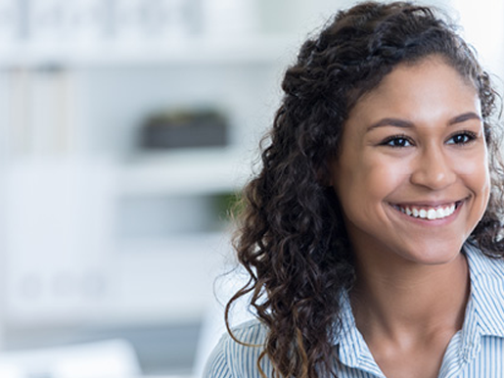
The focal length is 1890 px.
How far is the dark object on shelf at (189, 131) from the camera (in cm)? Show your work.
Endpoints: (138, 131), (229, 127)
Real size ≈ 34.6 cm
Size in pixels = sqrt((229 - 138)^2 + (131 - 127)^2) = 91 px
Distance = focal length * real size / size in pixels = 1890 * 34.6 / 91 = 718.6 cm
